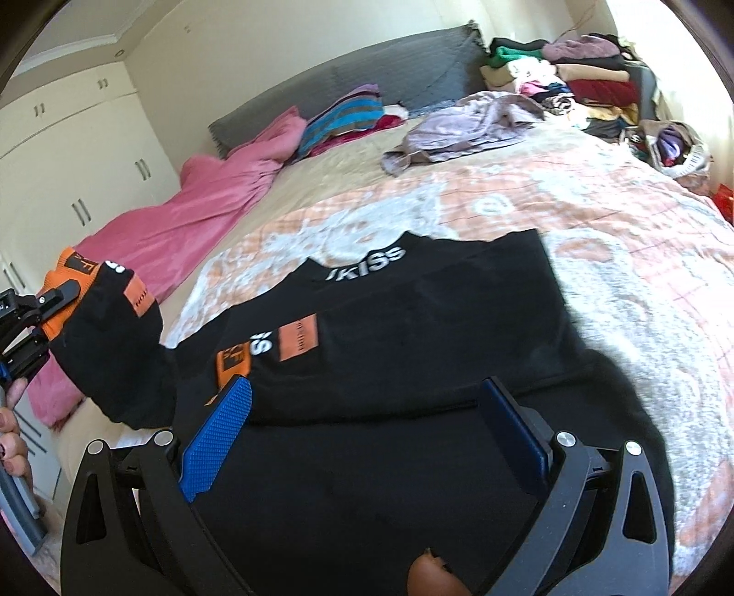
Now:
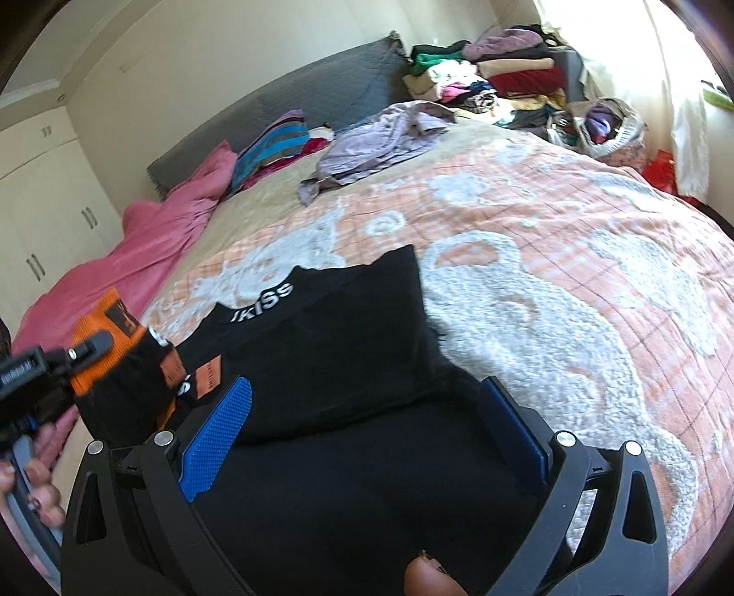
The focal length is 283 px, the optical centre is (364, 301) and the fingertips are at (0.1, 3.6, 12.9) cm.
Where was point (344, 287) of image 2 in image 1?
[471, 259]
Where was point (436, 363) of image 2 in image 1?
[580, 347]
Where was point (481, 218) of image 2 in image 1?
[592, 218]
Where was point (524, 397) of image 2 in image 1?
[648, 388]
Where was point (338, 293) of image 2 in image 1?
[466, 264]
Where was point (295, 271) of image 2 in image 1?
[406, 236]
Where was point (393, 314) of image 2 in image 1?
[533, 293]
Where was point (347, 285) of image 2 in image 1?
[474, 258]
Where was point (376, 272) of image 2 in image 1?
[507, 249]
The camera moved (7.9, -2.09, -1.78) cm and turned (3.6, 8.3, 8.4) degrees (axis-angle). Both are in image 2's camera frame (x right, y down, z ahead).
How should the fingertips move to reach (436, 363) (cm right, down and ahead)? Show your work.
Match in image 1: (580, 347)
Lens distortion: too large to triangulate
Depth by eye ≈ 18.2 cm
Right of the camera ≈ 4.8 cm
Down from the camera ≈ 4.2 cm
Offset = (right, down, depth) - fingertips = (4.8, 4.2, 18.2) - (0.1, 3.6, 12.9) = (4.7, 0.6, 5.3) cm
Between the fingers? no
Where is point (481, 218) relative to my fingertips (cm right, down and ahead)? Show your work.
Match in image 1: (592, 218)
Lens distortion: too large to triangulate
Depth by eye ≈ 30.8 cm
Right of the camera ≈ 14.0 cm
Down from the camera ≈ -9.9 cm
Offset = (right, down, depth) - fingertips = (14.0, -9.9, 30.8) - (0.1, 3.6, 12.9) = (13.9, -13.5, 17.9) cm
Between the fingers? no
